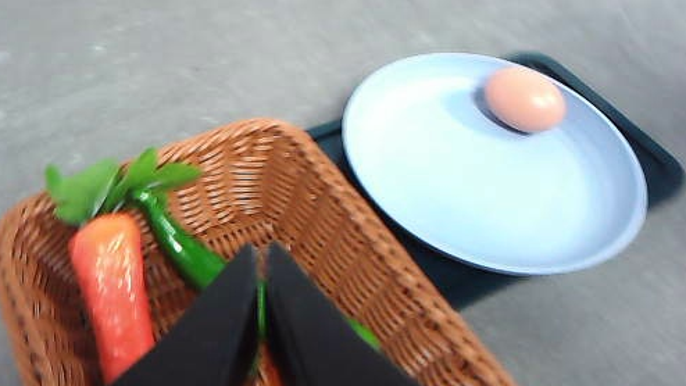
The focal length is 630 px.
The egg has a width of 6.1 cm.
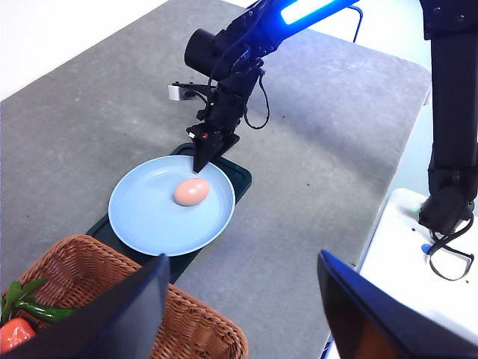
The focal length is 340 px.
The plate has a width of 20.2 cm.
